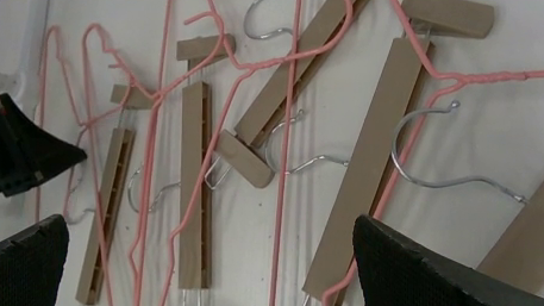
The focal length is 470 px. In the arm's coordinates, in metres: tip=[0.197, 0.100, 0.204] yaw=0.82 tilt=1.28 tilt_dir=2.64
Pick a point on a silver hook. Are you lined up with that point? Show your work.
Silver hook: at (504, 189)
Where the gripper would land if lowered straight down: (411, 266)
Gap right in the picture ≈ 0.059 m
Gap up in the picture ≈ 0.040 m
Picture right, in the arm's axes = (cos(yaw), sin(yaw)) = (cos(0.82), sin(0.82)) = (0.682, 0.731)
Picture up, in the arm's axes = (-sin(yaw), cos(yaw)) = (-0.731, 0.682)
Move = gap right × picture right + gap up × picture up = 0.059 × (0.682, 0.731) + 0.040 × (-0.731, 0.682) = (0.011, 0.070) m
Target = tip + move = (0.197, 0.100) + (0.011, 0.070) = (0.208, 0.170) m
Length of the move = √(0.011² + 0.070²) = 0.071 m
Lined up (within 0.02 m)? 0.071 ≥ 0.02, so no
